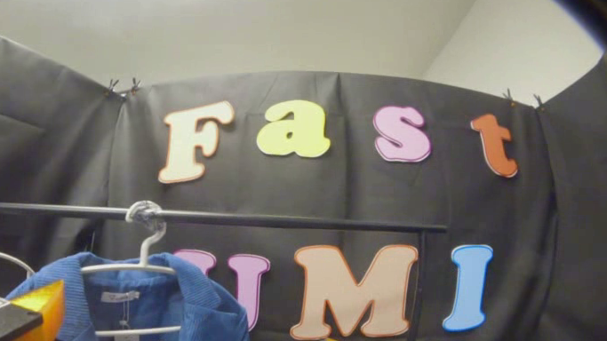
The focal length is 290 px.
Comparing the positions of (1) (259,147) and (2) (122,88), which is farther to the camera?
(2) (122,88)

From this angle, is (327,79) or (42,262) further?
(327,79)

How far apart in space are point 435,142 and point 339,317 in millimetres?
679

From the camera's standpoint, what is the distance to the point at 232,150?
882 millimetres

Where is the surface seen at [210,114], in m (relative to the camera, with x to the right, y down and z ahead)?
(-0.317, -0.234, 0.947)

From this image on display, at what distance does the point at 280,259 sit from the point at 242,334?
0.396m

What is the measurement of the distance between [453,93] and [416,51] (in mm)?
1417

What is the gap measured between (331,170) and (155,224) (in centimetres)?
58.6

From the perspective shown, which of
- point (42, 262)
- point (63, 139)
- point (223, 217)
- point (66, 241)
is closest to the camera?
point (223, 217)

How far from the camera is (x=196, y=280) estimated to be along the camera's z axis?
314 mm

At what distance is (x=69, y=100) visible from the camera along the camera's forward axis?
74.9 centimetres

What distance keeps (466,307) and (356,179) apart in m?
0.561

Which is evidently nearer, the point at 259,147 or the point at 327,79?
the point at 259,147

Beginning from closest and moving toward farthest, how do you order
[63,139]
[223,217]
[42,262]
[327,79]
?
1. [223,217]
2. [42,262]
3. [63,139]
4. [327,79]

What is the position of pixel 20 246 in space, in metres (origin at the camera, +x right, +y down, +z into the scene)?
(-0.838, 0.205, 0.492)

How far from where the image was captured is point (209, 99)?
3.271 feet

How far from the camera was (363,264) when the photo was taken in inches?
28.04

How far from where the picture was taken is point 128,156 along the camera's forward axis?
0.899m

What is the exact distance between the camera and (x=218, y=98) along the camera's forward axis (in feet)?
3.266

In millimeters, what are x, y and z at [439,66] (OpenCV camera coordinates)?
(1192, -1059, 2054)

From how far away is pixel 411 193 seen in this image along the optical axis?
797 mm

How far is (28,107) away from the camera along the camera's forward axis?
568 mm

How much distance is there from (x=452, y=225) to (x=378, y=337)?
16.84 inches
